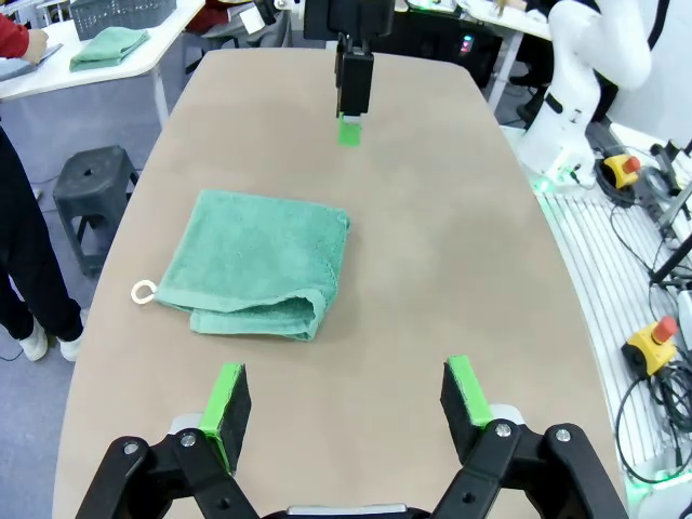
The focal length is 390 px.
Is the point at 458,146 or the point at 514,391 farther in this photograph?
the point at 458,146

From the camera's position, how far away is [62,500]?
257 mm

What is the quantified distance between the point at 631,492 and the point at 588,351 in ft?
0.961

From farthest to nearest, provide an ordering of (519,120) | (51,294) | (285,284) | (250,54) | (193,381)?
(519,120), (51,294), (250,54), (285,284), (193,381)

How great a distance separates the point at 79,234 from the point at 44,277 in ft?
2.018

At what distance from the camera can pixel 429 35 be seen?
63.85 inches

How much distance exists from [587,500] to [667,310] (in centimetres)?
86.8

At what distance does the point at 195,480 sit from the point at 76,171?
1.494 metres

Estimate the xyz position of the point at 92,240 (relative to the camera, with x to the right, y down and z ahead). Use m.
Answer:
(-1.118, -0.115, 1.485)

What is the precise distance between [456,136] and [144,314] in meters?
0.555

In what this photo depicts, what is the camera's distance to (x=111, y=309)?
387 millimetres

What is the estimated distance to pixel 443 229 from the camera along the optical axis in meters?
0.502

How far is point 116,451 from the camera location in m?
0.084

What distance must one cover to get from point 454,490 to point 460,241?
444 mm

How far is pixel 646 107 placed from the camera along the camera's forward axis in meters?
2.152

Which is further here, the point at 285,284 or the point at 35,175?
the point at 35,175

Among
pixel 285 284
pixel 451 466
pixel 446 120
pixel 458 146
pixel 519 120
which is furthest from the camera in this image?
pixel 519 120

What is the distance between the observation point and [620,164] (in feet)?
2.656

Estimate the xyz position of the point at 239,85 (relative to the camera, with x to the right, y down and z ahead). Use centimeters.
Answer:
(-20.0, -34.3, 67.2)

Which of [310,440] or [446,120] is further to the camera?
[446,120]

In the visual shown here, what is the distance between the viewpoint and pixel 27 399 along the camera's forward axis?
1057mm

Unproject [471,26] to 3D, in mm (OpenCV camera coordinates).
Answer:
(864, -1633, 2221)

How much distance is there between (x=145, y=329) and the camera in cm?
37.9
